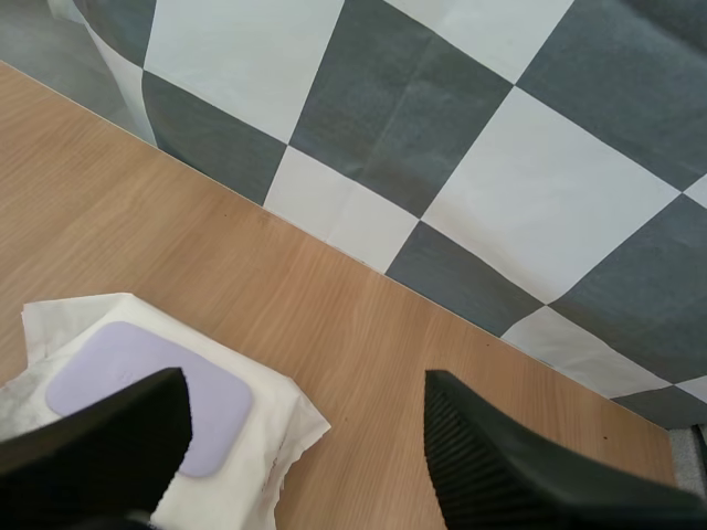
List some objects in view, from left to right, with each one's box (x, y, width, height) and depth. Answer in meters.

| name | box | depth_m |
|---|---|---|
| white paper napkin | [0, 294, 330, 236] | 0.294 |
| purple soap bar | [45, 322, 207, 155] | 0.267 |

